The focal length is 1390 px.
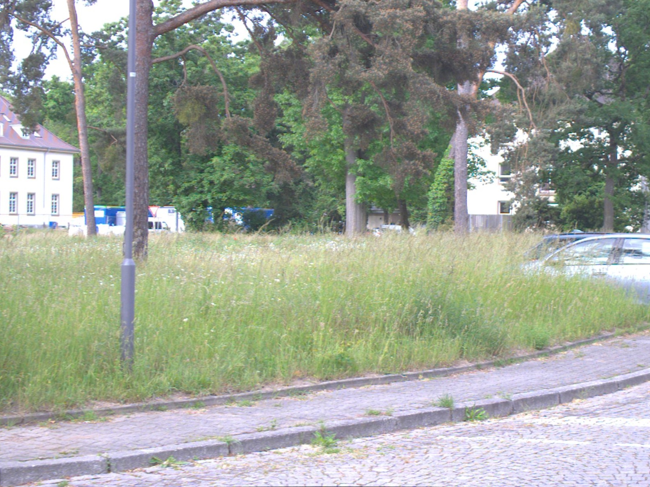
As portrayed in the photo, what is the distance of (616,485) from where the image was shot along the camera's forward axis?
8477 mm

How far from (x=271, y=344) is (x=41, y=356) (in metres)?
2.55

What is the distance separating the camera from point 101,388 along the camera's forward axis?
425 inches

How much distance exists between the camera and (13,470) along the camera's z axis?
8.60 metres

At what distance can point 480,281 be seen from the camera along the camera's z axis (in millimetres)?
15706

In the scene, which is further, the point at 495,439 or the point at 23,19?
the point at 23,19

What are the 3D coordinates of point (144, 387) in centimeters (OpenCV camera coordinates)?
(-142, 114, 1102)

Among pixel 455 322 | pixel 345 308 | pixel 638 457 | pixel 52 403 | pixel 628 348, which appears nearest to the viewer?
pixel 638 457

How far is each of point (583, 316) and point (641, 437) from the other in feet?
22.9

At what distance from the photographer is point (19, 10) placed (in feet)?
243

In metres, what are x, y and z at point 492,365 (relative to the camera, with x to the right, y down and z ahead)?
(1.73, 1.24, 14.32)

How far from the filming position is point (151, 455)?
362 inches

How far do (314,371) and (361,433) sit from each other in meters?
2.02

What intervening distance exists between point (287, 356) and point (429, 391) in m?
1.33

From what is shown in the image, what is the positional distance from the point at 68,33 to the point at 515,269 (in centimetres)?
6453

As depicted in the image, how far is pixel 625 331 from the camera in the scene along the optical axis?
728 inches

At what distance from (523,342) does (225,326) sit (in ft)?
14.0

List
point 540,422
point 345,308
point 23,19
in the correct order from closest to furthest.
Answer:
point 540,422 → point 345,308 → point 23,19

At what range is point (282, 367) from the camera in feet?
40.0

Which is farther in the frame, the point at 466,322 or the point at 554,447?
the point at 466,322

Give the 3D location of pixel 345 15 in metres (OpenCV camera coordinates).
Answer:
(0.37, -3.99, 24.43)

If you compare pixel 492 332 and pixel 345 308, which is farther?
pixel 492 332

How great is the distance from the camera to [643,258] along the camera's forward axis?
20.6 metres
